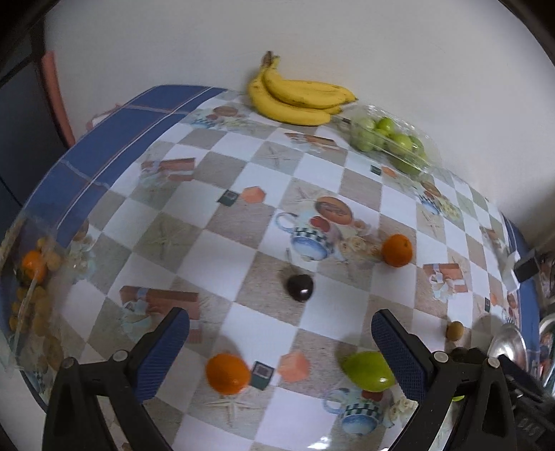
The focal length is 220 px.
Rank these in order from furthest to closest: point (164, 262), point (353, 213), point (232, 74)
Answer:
point (232, 74) → point (353, 213) → point (164, 262)

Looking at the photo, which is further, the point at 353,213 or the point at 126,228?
the point at 353,213

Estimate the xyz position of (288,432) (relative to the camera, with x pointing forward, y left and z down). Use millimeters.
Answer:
(131, -9, 185)

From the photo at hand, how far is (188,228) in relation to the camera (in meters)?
0.239

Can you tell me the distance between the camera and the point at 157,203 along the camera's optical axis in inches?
9.96

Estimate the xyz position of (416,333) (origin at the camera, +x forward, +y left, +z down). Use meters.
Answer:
(0.196, -0.165, 0.123)

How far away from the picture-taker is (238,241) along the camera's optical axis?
0.237 m

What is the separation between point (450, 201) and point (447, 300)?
0.747 ft

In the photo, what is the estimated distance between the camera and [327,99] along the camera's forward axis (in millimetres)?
357

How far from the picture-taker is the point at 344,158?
0.345m

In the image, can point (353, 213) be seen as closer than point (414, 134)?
Yes

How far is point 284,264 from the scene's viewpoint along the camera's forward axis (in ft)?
0.753

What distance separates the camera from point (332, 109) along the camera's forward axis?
1.282 feet

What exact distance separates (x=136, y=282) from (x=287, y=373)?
0.179 metres

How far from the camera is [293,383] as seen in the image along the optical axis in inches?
6.32

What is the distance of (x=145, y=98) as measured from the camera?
438 millimetres

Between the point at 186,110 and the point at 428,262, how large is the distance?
0.515 m

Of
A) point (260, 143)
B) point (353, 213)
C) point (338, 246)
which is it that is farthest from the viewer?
point (260, 143)

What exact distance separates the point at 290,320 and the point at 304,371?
0.173ft

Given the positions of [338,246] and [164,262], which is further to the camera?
[338,246]

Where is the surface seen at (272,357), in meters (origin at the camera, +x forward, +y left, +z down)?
(0.173, 0.005, 0.120)

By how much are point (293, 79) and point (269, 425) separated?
1.904 ft

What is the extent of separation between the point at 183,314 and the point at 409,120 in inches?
20.62
